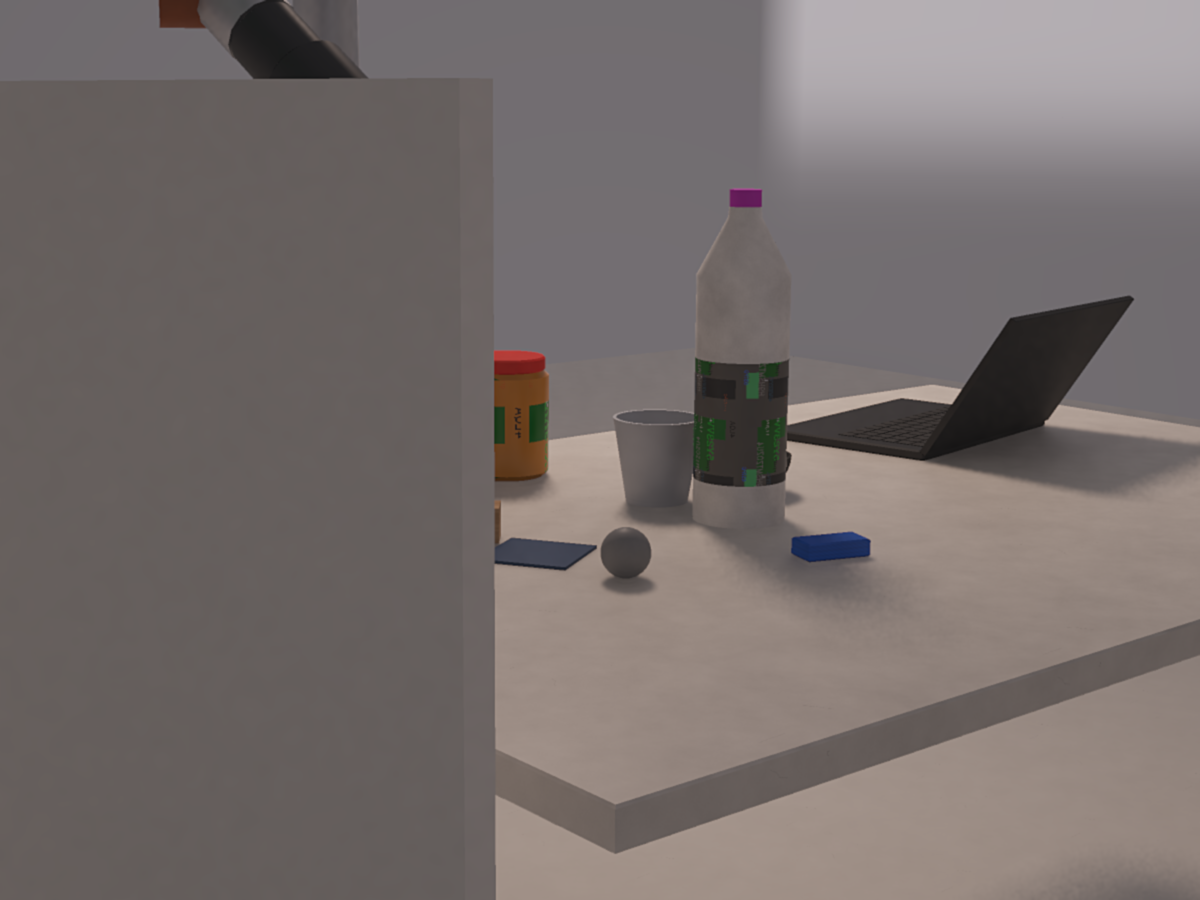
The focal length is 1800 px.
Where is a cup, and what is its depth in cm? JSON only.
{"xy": [655, 456], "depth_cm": 174.0}
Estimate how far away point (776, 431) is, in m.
1.668
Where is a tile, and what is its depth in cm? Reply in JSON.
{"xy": [541, 553], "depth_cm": 156.4}
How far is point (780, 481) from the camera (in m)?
1.684
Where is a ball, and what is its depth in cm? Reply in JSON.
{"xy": [625, 552], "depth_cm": 147.3}
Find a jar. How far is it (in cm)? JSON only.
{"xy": [520, 416], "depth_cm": 185.4}
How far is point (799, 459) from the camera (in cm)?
199.8
